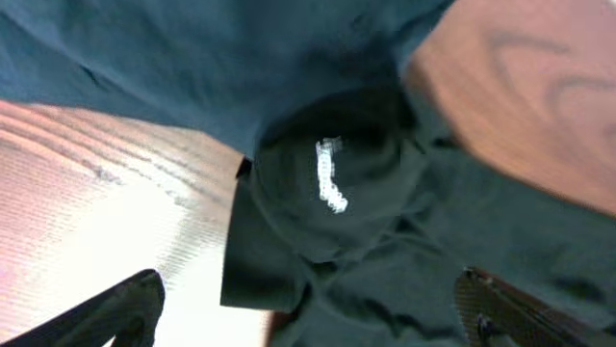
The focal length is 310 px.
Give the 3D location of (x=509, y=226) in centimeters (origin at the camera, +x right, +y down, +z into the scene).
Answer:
(23.0, 6.0, 35.8)

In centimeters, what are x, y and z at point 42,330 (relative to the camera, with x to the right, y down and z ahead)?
(-5.1, 2.9, 5.9)

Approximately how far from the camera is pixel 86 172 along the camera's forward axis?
0.805 feet

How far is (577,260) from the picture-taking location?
1.297ft

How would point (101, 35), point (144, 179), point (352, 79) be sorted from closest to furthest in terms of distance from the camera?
point (101, 35), point (352, 79), point (144, 179)

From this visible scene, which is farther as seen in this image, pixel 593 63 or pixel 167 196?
pixel 593 63

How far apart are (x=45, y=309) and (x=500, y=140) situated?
0.46m

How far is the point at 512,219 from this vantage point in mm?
356

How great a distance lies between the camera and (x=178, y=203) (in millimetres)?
268

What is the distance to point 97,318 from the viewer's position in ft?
0.22

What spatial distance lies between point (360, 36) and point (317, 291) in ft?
0.79

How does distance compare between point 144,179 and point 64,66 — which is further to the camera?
point 144,179

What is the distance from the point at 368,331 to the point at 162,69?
12.95 inches

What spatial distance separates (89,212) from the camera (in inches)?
10.00

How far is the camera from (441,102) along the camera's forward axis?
30.0 cm

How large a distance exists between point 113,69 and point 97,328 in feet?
0.54

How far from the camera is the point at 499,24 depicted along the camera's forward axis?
292 millimetres
